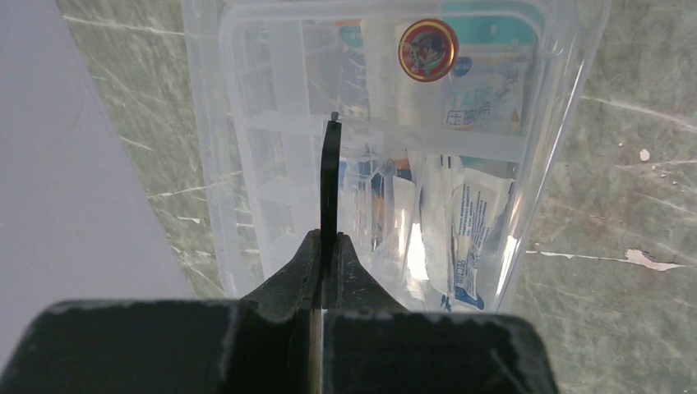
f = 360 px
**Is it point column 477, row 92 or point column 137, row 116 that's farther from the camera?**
point column 137, row 116

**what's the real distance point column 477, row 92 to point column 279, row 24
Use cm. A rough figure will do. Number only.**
9

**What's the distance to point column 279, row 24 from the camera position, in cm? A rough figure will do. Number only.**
16

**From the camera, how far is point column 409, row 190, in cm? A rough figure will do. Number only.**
18

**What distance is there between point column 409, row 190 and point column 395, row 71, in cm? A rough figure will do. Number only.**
6

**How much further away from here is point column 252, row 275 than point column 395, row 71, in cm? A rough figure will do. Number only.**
33

